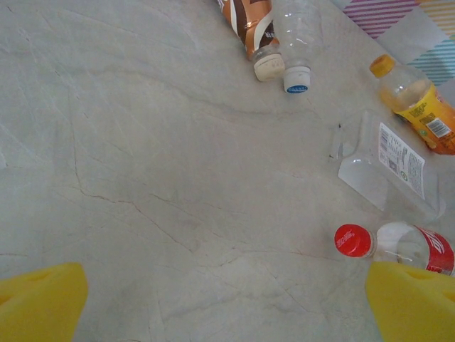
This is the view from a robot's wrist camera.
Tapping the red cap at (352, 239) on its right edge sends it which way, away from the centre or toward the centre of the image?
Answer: Toward the centre.
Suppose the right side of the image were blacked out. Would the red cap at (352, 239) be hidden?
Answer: Yes.
